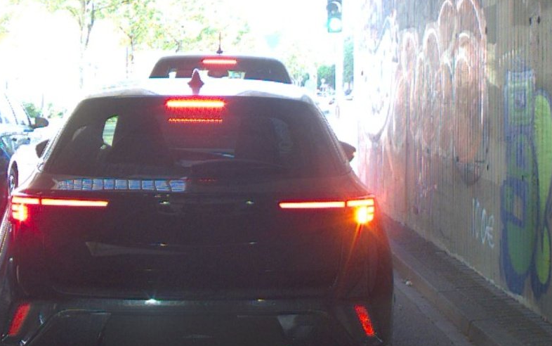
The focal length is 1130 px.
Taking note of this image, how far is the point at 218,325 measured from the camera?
449 cm

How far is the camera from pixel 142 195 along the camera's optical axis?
181 inches

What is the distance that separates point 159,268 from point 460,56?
571 cm

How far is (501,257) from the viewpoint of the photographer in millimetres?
8478

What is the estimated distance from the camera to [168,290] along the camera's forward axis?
458cm

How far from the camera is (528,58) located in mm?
7726

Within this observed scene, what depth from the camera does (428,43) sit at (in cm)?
1101

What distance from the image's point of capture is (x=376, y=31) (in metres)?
14.3

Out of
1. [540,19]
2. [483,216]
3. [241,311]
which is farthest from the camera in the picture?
[483,216]

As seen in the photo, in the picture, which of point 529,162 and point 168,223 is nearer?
point 168,223

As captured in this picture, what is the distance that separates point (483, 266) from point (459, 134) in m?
1.26

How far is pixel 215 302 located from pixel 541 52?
3744mm

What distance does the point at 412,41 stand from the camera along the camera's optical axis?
11.9 meters

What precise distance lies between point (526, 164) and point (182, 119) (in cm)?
343

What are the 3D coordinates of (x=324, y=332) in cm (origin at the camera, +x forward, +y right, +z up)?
(476, 20, -63)

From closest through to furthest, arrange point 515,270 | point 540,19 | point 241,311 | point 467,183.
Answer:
1. point 241,311
2. point 540,19
3. point 515,270
4. point 467,183

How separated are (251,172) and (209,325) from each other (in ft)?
2.03

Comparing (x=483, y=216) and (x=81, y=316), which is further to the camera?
(x=483, y=216)

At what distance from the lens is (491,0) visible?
8648 mm

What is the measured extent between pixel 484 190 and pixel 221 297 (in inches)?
189

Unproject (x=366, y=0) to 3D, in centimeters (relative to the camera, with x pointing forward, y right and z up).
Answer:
(1499, 121, 219)

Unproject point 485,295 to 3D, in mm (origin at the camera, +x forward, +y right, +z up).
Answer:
(8042, 1461, -809)

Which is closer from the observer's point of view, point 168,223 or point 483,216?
point 168,223
